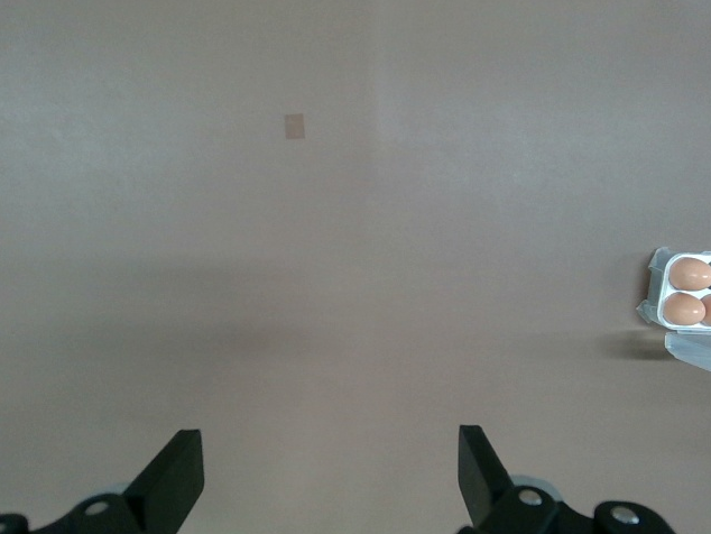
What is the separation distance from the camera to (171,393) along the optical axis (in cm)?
59.7

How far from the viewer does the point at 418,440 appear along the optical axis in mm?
610

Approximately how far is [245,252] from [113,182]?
187 millimetres

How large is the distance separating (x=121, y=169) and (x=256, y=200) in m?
0.174

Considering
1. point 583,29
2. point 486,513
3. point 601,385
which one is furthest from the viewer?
point 601,385

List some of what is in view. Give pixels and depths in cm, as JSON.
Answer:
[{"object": "box", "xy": [654, 293], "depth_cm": 56.2}]

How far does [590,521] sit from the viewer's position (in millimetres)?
101

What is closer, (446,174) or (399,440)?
(446,174)

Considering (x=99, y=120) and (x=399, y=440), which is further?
(x=399, y=440)

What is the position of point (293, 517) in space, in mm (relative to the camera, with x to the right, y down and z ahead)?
(-91, 366, 627)

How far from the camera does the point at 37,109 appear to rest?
54.1cm

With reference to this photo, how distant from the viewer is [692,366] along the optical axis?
0.596 meters

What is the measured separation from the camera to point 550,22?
1.733ft

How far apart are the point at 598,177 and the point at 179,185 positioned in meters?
0.538

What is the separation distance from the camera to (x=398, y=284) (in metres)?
0.576

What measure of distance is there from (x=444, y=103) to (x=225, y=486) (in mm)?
603

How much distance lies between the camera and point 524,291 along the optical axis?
0.579m

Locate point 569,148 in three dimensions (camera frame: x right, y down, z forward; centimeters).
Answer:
(27.3, -15.1, 55.1)
